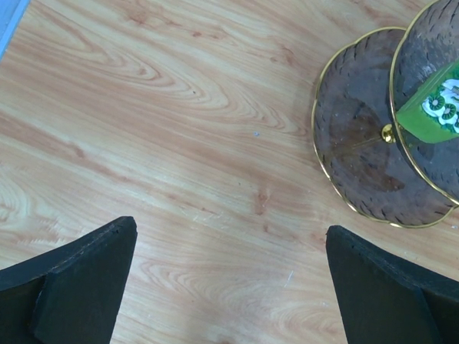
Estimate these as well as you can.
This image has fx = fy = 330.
> Turn this picture through a half turn: is the stand at (362, 177) then on the right or left of it?
left
> Which way, right or left, should you tell someone standing in front of the camera and facing it to turn so the green cake at (434, 111) is straight ahead?
left
> To slide the stand at (362, 177) toward the centre of the photo, which side of it should you push on, left or right?
right
